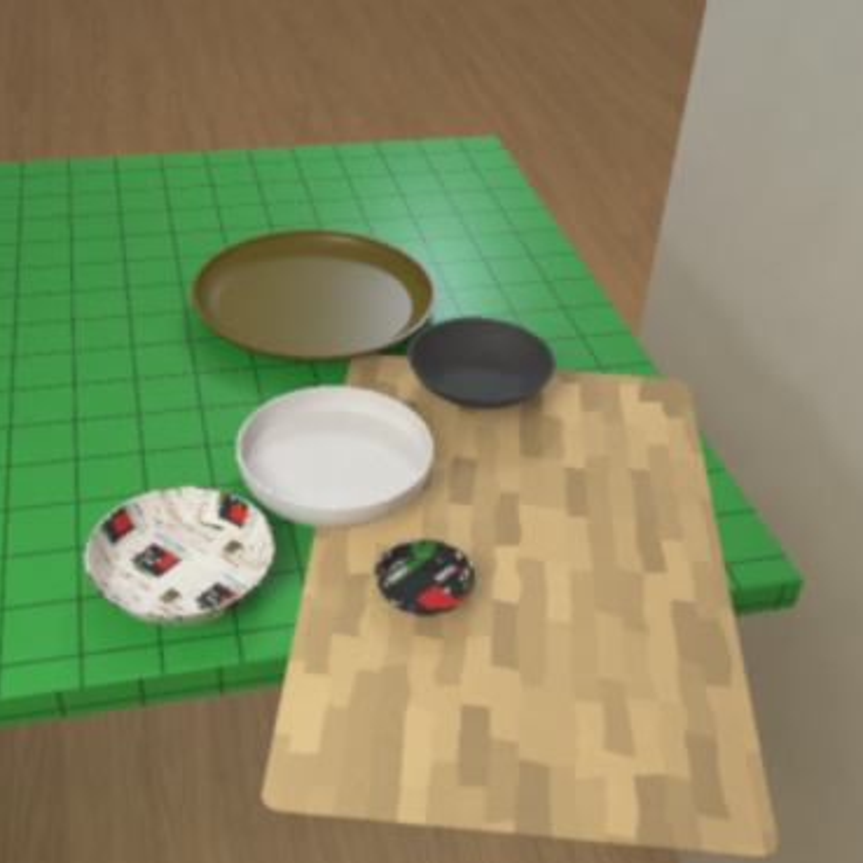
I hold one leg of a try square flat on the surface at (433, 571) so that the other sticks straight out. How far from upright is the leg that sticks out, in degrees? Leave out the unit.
1
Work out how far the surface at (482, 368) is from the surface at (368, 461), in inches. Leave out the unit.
6.0
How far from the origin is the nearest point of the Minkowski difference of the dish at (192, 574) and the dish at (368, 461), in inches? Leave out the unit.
0.6
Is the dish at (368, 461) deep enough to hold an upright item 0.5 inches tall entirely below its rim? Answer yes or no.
Yes
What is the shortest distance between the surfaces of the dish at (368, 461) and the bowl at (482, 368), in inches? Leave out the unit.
1.1
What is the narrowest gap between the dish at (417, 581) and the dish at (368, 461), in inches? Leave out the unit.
1.1
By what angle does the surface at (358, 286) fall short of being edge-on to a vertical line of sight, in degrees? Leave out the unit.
90
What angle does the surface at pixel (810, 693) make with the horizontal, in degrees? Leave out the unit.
90
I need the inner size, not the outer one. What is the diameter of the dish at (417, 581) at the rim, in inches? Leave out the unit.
2.3
